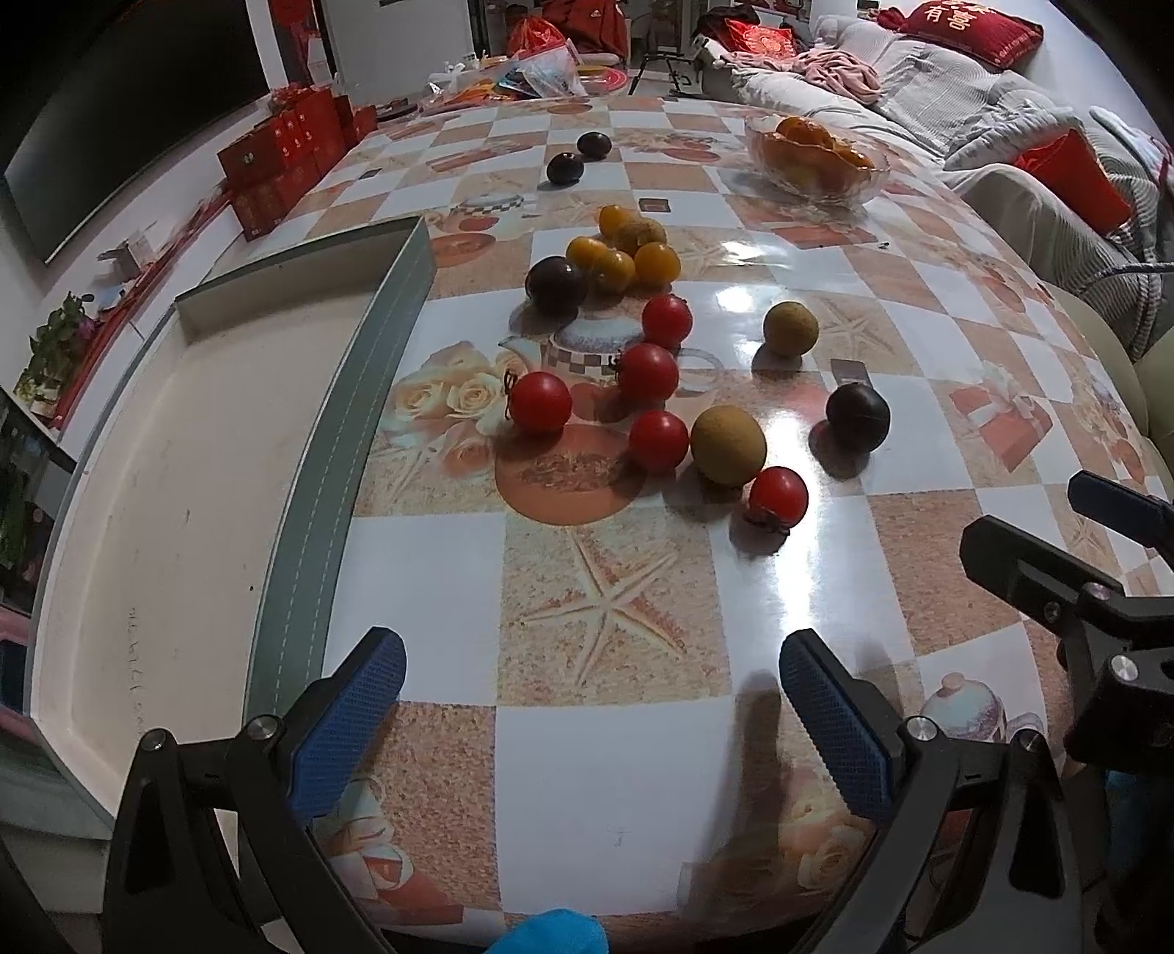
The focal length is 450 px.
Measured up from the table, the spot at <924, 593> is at zero centimetres.
